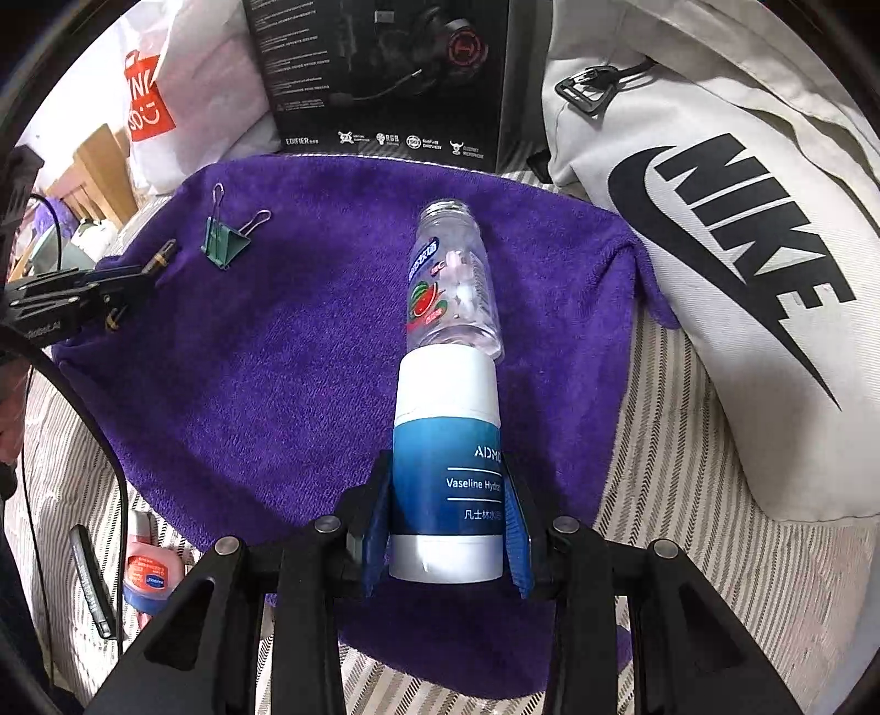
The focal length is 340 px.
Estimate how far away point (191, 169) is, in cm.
21.5
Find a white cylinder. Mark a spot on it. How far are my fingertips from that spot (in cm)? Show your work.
Where the fingertips would meet: pixel (450, 467), depth ≈ 12.9 cm
White cylinder: pixel (447, 485), depth ≈ 9.1 cm
Ahead = object depth - fingertip depth = 9.1 - 12.9 = -3.8 cm
Right of the fingertips ≈ -0.1 cm
Down from the fingertips ≈ -0.6 cm
Total distance = √(ahead² + right² + down²) = √((-3.8)² + (-0.1)² + (-0.6)²) = 3.8 cm
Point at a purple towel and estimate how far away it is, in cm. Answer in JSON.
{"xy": [242, 398], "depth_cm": 14.2}
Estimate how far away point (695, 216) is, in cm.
10.1
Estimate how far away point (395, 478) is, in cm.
10.0
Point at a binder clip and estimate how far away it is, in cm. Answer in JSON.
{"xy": [224, 242], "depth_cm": 17.0}
